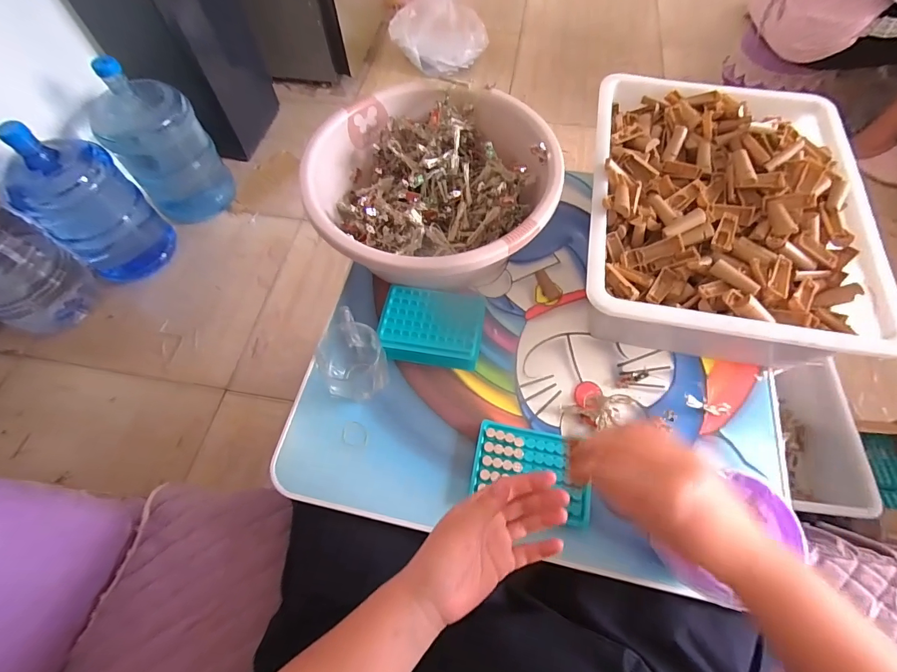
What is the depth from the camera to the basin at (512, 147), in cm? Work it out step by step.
Edge pixels: (300, 185), (563, 185)
True span parallel to the image plane ≈ 37.0 cm
Apparent span = 563 − 300 = 263 px
Focal length ≈ 410 px
Distance from the camera = focal length × true span / apparent span = 410 × 37.0 / 263 = 57.7 cm
